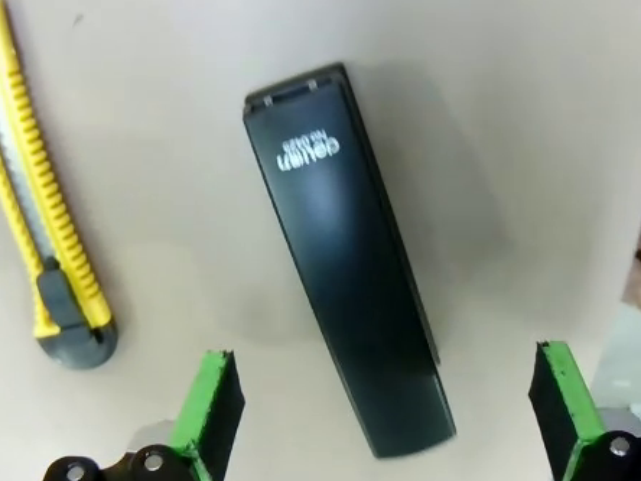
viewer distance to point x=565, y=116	6.4 inches.
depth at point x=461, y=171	6.7 inches.
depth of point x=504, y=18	5.9 inches.
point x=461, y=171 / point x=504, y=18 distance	2.1 inches.
